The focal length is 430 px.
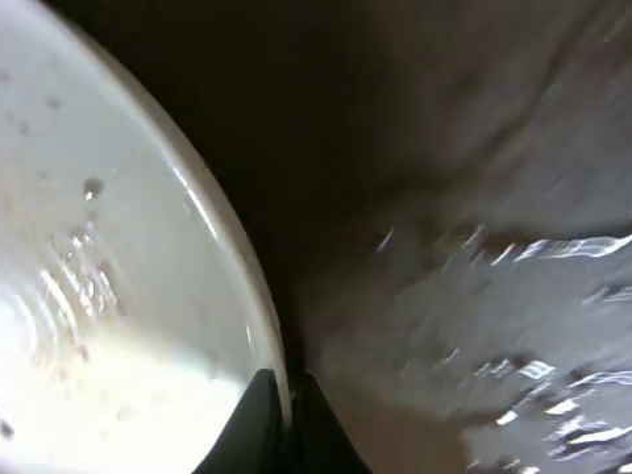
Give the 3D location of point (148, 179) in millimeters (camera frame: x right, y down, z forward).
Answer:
(-36, -12, 90)

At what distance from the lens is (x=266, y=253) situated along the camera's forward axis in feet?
0.29

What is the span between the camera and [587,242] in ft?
0.25

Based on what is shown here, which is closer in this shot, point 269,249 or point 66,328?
point 269,249

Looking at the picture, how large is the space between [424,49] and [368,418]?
0.261ft

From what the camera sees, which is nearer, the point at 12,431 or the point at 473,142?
the point at 473,142

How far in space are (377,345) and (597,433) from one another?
4.8 centimetres

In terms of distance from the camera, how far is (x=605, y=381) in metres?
0.09

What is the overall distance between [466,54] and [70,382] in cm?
13.1

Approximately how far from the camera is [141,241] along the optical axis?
9.8cm

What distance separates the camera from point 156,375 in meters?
0.11

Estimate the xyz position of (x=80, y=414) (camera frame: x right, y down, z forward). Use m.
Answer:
(-0.072, 0.054, 0.125)

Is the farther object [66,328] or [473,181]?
[66,328]

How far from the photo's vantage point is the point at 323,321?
0.301 ft

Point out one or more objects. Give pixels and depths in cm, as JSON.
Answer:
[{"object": "tray", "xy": [499, 198], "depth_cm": 7.6}, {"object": "streaked plate", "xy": [26, 265], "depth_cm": 10.8}]

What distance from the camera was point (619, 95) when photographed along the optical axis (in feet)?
0.22

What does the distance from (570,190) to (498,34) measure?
0.091ft

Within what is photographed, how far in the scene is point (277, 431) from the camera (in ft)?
0.24
